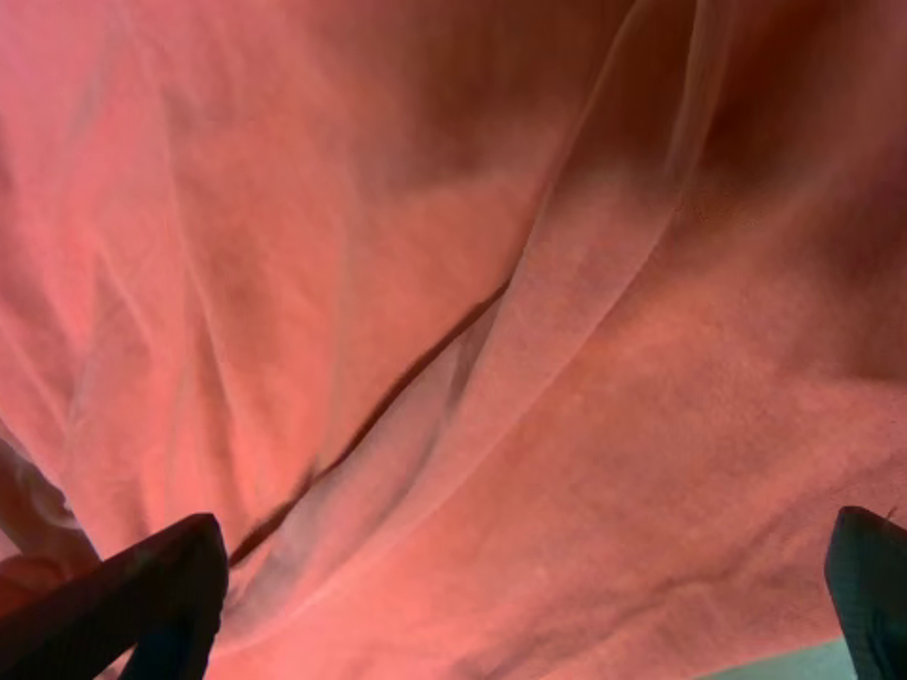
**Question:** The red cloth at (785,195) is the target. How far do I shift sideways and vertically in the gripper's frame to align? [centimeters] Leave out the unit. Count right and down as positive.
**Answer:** (5.0, -4.7)

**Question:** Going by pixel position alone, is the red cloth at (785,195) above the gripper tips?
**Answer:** yes

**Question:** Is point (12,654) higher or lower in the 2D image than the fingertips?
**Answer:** lower

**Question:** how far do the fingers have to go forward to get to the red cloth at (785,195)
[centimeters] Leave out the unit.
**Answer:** 4.5

